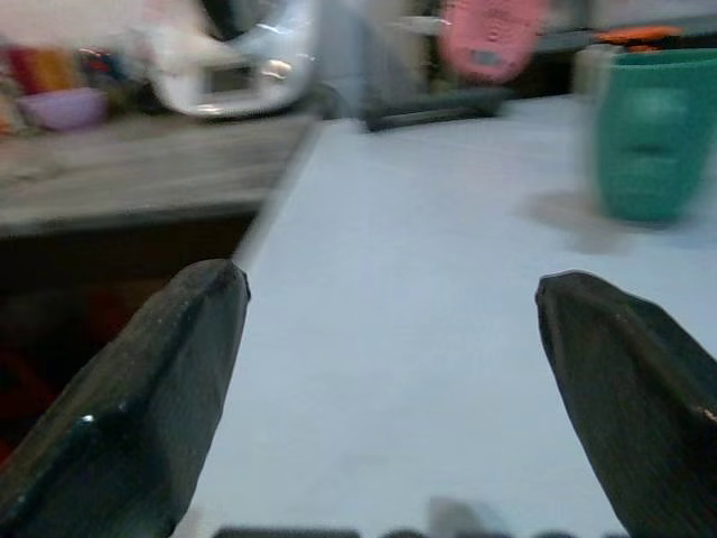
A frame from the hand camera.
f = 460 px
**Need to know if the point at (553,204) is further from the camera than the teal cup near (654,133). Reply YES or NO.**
YES

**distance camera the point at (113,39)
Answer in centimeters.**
100.9cm

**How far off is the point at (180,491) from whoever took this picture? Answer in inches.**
2.8in

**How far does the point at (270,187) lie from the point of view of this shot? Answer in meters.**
0.445m

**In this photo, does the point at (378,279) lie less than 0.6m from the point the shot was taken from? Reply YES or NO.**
YES

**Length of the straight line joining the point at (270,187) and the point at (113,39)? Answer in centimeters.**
84.3cm

